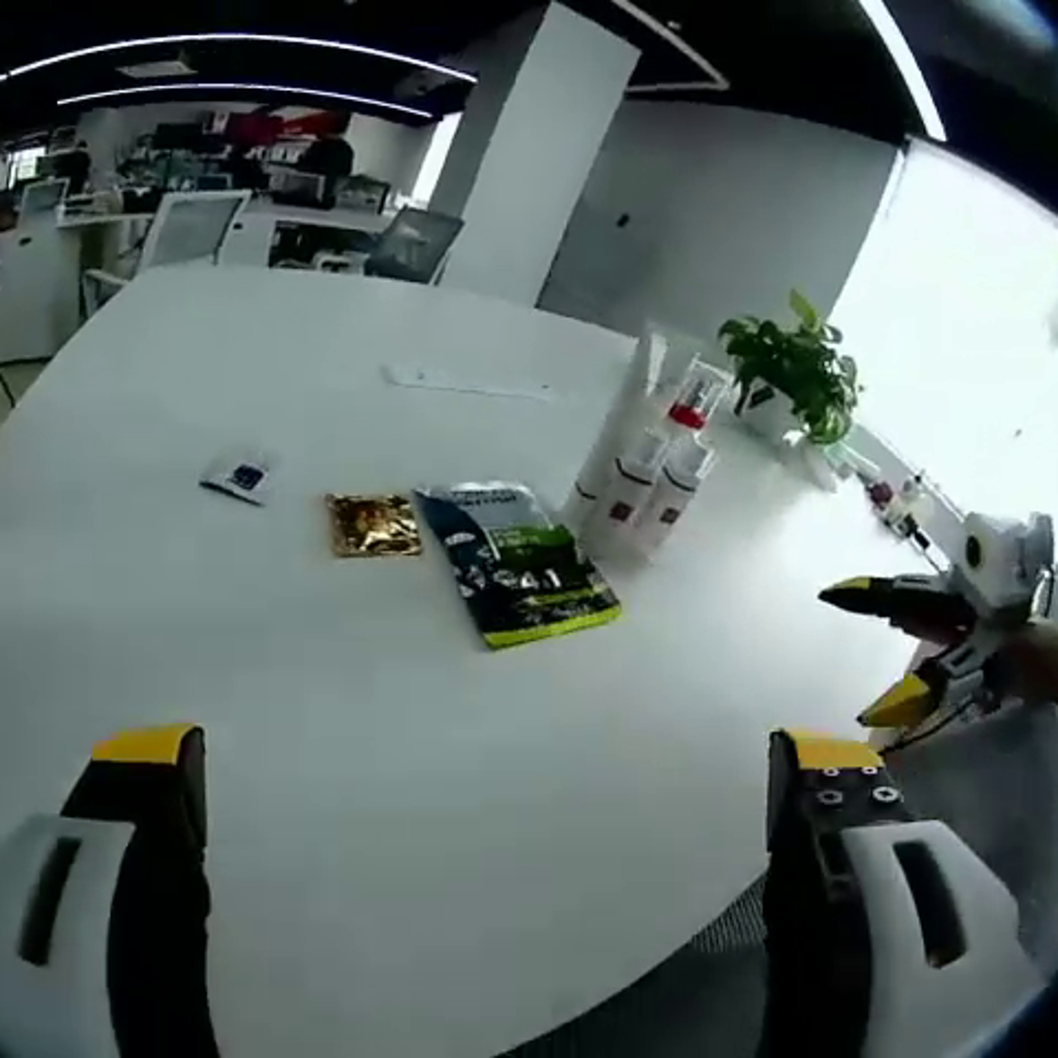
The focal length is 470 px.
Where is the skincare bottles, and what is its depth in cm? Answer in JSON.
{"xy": [646, 468], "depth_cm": 32.4}
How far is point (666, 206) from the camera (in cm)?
251.0
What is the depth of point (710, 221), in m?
2.28
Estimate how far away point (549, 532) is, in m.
0.38
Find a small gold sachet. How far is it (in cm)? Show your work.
Location: (371, 525)
Endpoints: (332, 527), (418, 524)
Apparent size = sqrt((418 - 332)^2 + (527 - 524)^2) = 86 px
Actual size: about 6.3 cm
Distance from the camera = focal length * actual size / apparent size = 470 * 6.3 / 86 = 34.4 cm
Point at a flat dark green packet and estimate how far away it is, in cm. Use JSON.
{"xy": [519, 565], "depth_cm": 33.6}
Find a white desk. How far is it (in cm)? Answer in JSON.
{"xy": [327, 728], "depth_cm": 20.4}
